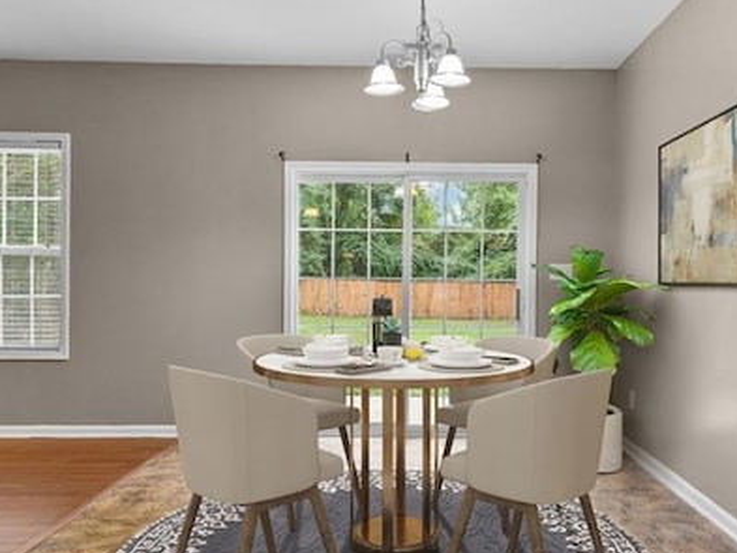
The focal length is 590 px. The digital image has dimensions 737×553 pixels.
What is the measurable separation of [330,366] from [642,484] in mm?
2190

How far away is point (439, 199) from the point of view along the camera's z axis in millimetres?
4362

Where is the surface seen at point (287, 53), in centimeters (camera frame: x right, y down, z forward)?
(-54, -154, 416)

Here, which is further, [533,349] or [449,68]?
[533,349]

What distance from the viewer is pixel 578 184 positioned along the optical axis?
4247 millimetres

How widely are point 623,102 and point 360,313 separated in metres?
2.43

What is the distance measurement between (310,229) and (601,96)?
236cm

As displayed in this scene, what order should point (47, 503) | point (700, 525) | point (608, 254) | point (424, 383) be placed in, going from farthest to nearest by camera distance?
point (608, 254), point (47, 503), point (700, 525), point (424, 383)

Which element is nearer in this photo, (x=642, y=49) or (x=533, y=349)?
(x=533, y=349)

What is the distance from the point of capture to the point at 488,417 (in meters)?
1.92

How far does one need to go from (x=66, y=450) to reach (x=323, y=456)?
2.79 m

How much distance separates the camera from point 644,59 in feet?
12.1

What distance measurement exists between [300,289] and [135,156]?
1.54 metres

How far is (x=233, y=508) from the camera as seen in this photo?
2996 mm

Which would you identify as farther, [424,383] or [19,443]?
[19,443]

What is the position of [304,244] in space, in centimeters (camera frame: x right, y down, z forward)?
(-46, -24, 445)

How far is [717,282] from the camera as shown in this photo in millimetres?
2728

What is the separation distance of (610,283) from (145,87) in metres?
3.53

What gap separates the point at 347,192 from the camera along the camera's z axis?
4.43 metres

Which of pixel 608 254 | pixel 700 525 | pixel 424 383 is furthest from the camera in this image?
pixel 608 254

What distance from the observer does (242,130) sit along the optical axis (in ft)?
14.5

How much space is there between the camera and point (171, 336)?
4.44 meters

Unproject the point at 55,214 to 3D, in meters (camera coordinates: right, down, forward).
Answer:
(-2.28, -0.45, 4.53)
